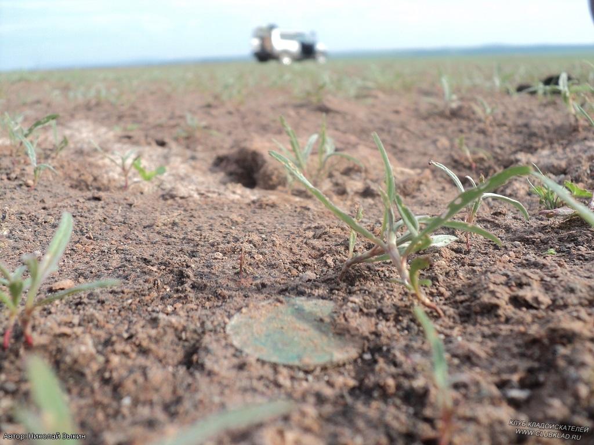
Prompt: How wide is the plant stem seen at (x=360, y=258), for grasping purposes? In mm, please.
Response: Looks like 2 millimetres.

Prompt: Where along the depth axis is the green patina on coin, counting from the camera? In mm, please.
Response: 142 millimetres or so.

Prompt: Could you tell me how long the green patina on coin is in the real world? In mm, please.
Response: It's 31 millimetres long.

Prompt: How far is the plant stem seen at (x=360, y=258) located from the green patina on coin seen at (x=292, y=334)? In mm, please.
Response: They're about 28 millimetres apart.

